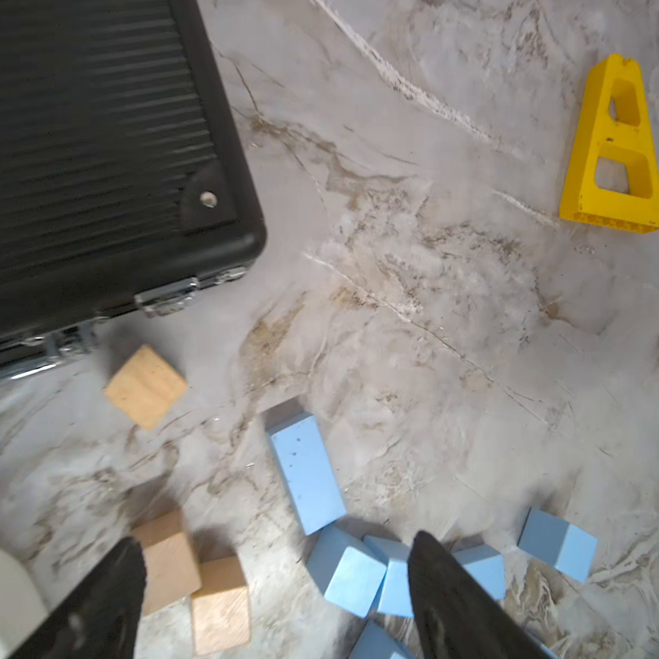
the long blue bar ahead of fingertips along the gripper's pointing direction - 9.8 centimeters.
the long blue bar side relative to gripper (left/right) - Right.
